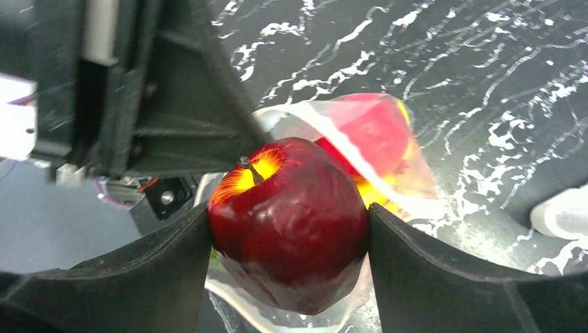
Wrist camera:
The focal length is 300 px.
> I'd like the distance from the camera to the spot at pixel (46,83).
8.7 centimetres
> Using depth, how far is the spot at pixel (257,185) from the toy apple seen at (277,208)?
1.5 centimetres
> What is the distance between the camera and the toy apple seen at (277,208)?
11.0 centimetres
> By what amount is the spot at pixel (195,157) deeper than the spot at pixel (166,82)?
2.8 centimetres
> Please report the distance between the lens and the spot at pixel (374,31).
40.3 centimetres
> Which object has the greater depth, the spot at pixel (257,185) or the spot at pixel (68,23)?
the spot at pixel (257,185)
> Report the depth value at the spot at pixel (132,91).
10.3 centimetres
